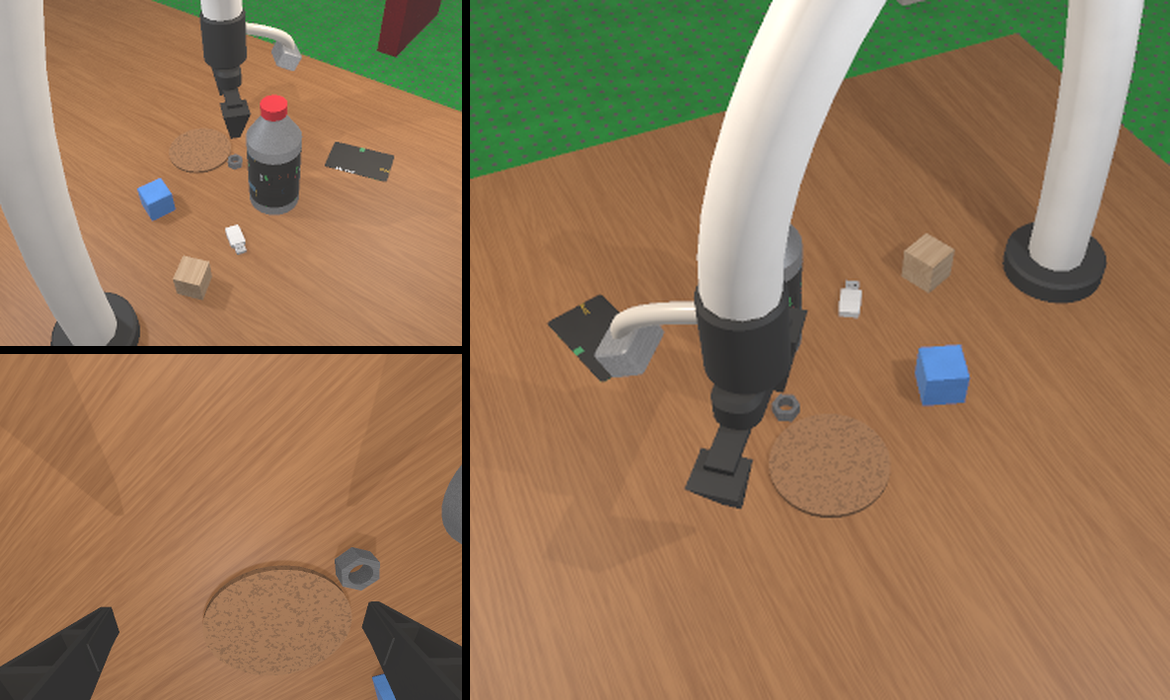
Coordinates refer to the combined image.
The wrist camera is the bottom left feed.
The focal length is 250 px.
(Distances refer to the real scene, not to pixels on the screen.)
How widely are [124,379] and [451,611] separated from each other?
0.716 ft

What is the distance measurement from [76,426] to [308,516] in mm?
109

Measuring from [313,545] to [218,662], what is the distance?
109 mm

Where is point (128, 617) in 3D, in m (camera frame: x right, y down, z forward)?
(-0.062, 0.055, 0.155)

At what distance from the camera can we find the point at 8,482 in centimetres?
11.7

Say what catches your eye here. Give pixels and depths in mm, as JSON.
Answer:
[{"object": "nut", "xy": [359, 575], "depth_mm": 135}, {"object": "coaster", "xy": [277, 620], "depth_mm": 151}]

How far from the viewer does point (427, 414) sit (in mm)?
102

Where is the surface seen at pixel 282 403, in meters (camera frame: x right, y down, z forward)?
(0.021, -0.050, 0.101)

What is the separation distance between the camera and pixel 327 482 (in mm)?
116

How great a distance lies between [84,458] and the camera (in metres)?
0.112

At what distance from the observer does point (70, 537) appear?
0.129 m

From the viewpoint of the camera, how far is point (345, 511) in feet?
0.402

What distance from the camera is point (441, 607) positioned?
0.151 m

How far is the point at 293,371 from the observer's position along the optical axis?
9.6 centimetres
